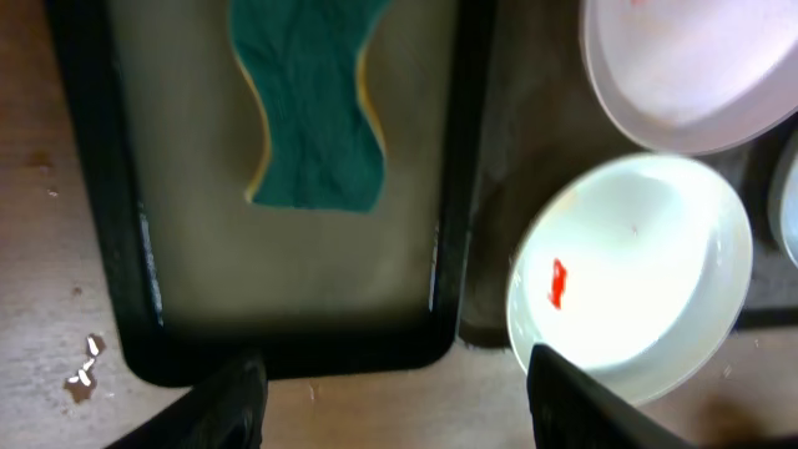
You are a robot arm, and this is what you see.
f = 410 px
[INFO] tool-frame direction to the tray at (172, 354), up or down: Down.
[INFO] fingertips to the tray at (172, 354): 212 millimeters.
